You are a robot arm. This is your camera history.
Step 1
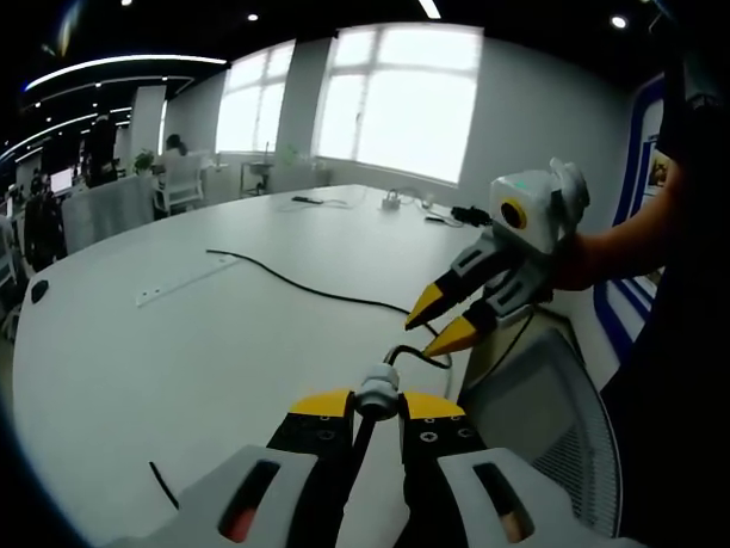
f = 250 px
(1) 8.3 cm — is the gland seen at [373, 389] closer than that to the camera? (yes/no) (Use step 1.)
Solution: no
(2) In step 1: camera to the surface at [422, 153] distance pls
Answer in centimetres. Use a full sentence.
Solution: The z-distance from the camera to the surface at [422, 153] is 238 cm.
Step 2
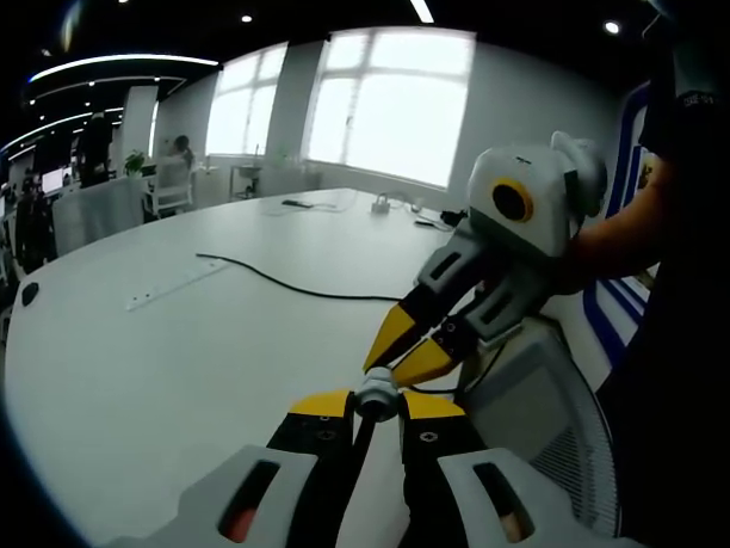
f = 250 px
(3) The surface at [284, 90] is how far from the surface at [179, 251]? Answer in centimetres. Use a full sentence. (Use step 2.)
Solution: Going straight from the surface at [179, 251] to the surface at [284, 90] covers 340 cm.
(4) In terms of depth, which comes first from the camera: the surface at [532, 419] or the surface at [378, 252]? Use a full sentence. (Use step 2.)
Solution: Measured from the camera, the closer of the surface at [532, 419] and the surface at [378, 252] is the surface at [532, 419].
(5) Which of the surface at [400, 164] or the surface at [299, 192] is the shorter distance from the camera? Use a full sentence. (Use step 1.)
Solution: From the camera's viewpoint, the closer of the surface at [400, 164] and the surface at [299, 192] is the surface at [299, 192].
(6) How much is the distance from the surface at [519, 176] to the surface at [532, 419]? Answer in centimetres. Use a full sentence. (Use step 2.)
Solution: In the real scene, the surface at [519, 176] and the surface at [532, 419] are separated by 26 cm, point to point.
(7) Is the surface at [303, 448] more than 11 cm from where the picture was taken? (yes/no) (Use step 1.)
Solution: no
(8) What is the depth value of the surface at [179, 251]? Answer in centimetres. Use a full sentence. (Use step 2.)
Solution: Seen from the camera, the surface at [179, 251] lies at a depth of 61 cm.
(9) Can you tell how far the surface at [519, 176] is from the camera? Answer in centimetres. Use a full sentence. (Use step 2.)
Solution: The picture puts the surface at [519, 176] at a depth of 11 cm.
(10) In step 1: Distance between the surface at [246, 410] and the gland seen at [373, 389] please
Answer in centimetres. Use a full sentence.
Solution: Between the surface at [246, 410] and the gland seen at [373, 389], the distance is 25 cm.
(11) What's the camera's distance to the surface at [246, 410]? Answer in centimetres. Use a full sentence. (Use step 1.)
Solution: Seen from the camera, the surface at [246, 410] lies at a depth of 26 cm.
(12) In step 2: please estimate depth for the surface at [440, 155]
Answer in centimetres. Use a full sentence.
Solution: The surface at [440, 155] appears at a camera distance of 228 cm.
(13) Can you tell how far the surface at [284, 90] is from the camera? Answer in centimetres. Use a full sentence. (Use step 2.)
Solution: The z-distance from the camera to the surface at [284, 90] is 277 cm.
